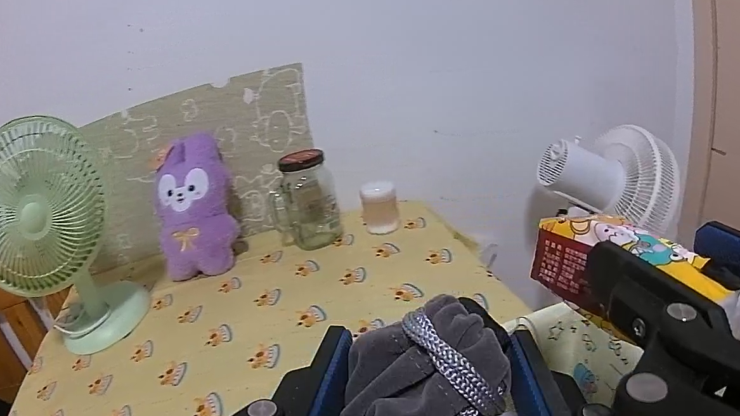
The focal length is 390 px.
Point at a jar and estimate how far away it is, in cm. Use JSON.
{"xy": [303, 200], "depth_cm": 55.7}
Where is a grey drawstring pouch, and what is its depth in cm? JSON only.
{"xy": [427, 380], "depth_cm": 10.0}
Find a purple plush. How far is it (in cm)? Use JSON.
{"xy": [198, 228], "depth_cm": 51.5}
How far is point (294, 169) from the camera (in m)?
0.536
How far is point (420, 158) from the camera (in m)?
0.730
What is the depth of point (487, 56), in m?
0.696
